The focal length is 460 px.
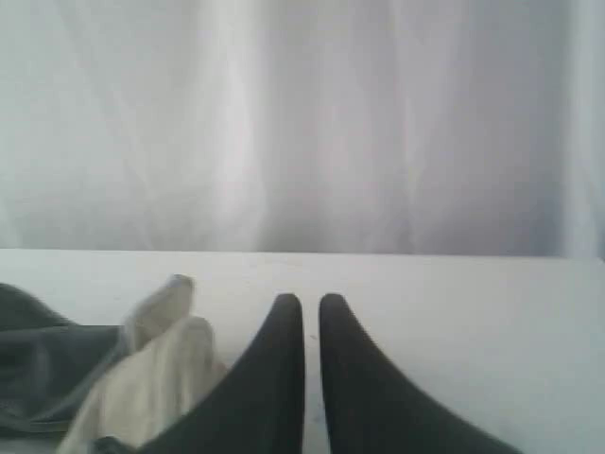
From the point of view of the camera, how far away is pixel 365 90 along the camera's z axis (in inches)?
27.82

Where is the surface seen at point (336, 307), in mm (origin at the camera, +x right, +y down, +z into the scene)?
(8, 23, 109)

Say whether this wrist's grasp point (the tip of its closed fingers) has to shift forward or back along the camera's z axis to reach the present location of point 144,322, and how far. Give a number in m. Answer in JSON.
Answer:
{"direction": "forward", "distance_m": 0.284}

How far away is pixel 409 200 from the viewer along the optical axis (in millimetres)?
780

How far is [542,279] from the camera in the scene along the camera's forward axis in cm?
67.8

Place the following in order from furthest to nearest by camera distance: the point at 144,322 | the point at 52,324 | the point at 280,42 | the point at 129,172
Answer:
1. the point at 129,172
2. the point at 280,42
3. the point at 52,324
4. the point at 144,322

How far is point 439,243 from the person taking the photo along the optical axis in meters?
0.81

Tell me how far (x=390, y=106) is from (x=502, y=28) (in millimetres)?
179

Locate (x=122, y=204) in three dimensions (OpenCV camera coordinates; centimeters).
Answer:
(-34.1, -0.7, 89.2)

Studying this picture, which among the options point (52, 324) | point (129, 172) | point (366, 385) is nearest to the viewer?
point (366, 385)

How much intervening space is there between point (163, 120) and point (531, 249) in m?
0.66

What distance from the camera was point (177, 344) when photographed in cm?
31.9

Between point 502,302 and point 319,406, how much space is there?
0.30m

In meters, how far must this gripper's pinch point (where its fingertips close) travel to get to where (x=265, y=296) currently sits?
0.59

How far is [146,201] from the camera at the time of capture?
0.88m

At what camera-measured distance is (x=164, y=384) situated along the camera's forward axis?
0.30 metres

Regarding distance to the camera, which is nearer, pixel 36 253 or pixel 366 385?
pixel 366 385

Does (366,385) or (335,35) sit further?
(335,35)

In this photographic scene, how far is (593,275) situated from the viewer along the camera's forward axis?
675mm

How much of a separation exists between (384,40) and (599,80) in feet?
0.99

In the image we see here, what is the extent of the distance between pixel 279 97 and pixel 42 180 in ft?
1.65

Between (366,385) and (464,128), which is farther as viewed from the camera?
(464,128)

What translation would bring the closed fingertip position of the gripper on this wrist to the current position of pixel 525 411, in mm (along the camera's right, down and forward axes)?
(227, 174, 360)

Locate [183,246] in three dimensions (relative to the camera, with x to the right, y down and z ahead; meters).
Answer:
(-0.229, 0.074, 0.908)

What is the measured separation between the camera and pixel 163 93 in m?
0.78

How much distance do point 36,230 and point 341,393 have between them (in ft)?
3.40

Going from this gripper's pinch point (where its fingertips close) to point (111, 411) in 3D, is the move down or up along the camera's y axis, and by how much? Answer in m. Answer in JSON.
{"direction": "down", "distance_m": 0.098}
